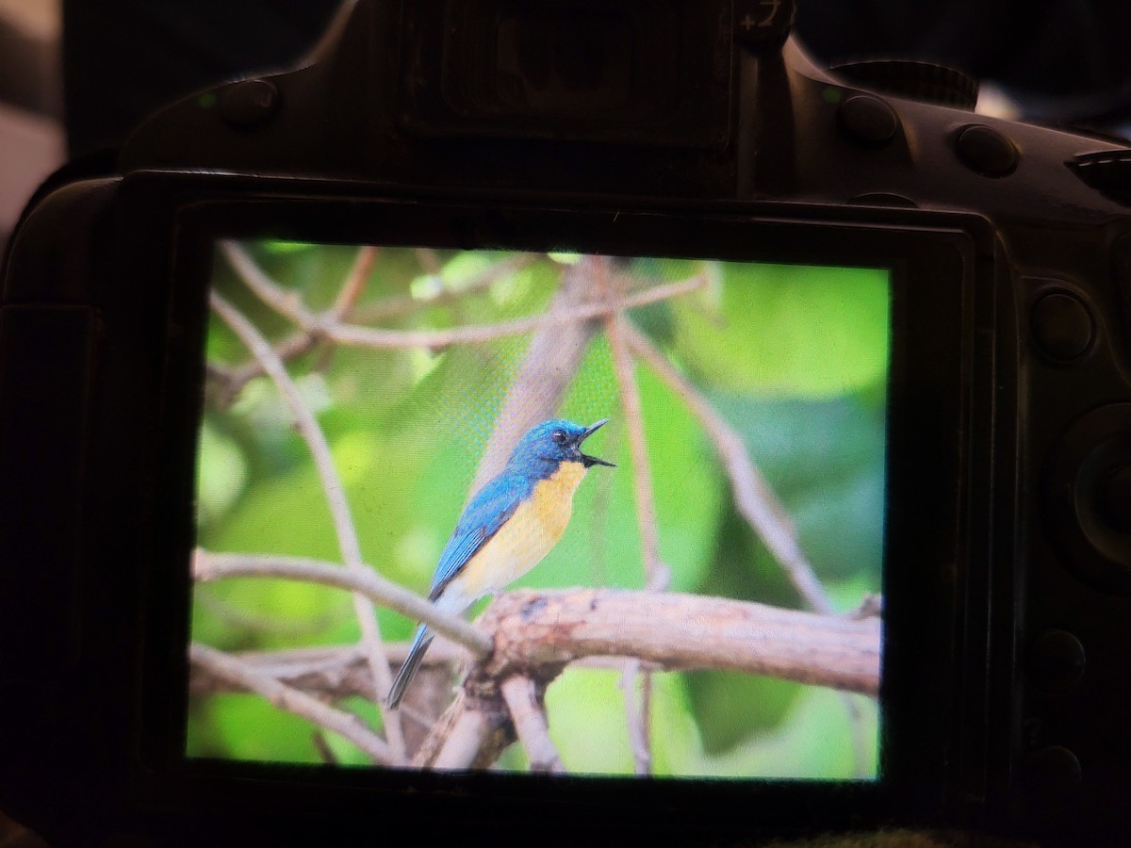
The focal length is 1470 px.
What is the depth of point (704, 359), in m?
0.132
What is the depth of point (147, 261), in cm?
13.0
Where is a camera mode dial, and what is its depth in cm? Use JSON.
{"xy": [912, 81], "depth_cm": 15.1}
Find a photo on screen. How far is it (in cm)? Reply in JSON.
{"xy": [614, 544], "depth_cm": 13.2}
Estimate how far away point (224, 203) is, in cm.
13.0
